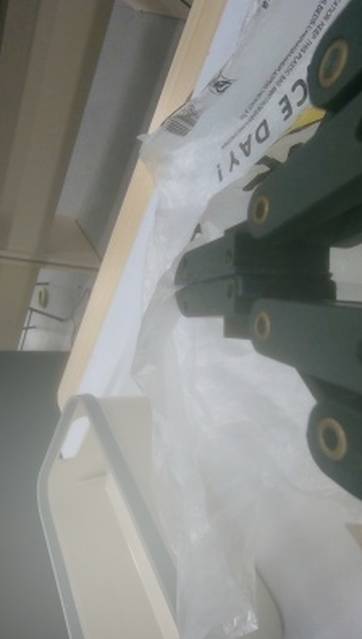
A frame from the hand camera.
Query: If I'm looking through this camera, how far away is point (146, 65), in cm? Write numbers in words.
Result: One hundred seventy-one centimetres
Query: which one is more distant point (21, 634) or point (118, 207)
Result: Point (118, 207)
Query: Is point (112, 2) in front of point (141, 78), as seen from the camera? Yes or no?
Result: Yes
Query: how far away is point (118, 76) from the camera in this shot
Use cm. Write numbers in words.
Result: One hundred ninety-one centimetres
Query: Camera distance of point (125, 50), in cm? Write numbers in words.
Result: One hundred eighty-seven centimetres
